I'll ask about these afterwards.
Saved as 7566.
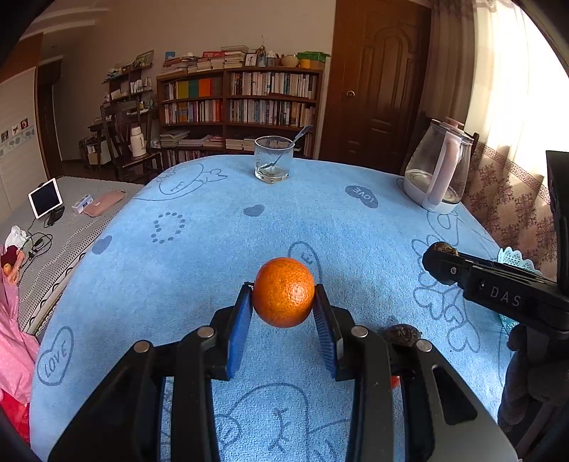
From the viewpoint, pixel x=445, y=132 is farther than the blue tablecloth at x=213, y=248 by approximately 4.8 centimetres.
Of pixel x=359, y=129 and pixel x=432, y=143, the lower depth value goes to pixel x=432, y=143.
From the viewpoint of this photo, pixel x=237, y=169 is 44.0 centimetres away.
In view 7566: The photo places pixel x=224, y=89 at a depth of 157.9 centimetres.
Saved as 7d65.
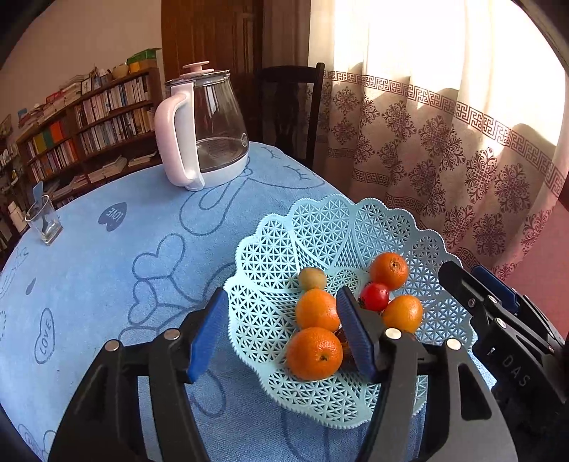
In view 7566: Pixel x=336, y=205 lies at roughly 36.2 centimetres from the camera.
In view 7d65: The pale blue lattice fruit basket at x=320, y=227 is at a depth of 23.4 centimetres.
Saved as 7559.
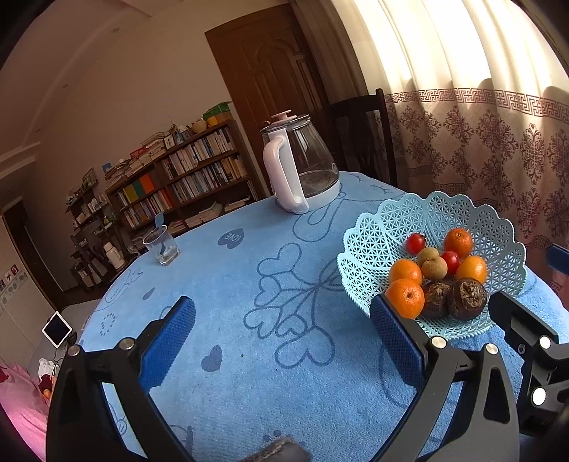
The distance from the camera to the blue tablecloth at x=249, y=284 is 31.6 centimetres.
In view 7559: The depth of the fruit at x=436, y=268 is 17.9 centimetres.
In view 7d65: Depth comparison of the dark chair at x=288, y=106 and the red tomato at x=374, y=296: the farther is the dark chair.
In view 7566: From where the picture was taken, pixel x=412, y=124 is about 155.0 centimetres away.
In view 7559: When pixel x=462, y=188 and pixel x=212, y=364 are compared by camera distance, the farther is pixel x=462, y=188.
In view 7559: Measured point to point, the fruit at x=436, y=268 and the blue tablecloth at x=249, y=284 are 24.8 centimetres apart.
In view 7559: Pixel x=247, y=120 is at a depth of 178.5 centimetres.
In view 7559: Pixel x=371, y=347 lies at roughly 17.5 centimetres from the camera.
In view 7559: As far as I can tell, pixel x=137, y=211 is 203.6 centimetres from the camera.
